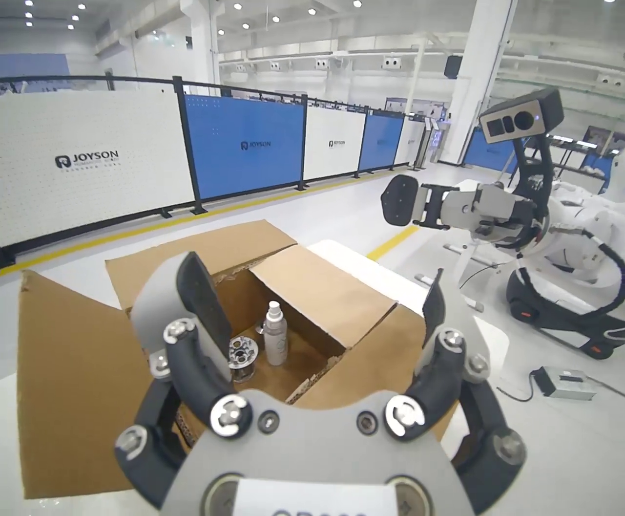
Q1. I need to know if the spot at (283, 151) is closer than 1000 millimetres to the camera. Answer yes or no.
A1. no

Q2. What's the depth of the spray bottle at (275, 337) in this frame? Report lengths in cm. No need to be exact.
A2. 37 centimetres

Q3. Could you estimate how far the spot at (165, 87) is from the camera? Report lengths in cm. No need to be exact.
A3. 177 centimetres

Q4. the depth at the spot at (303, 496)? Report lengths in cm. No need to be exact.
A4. 5 centimetres

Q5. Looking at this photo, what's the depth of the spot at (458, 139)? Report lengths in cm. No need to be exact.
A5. 601 centimetres

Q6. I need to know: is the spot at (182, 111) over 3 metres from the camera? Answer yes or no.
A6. no

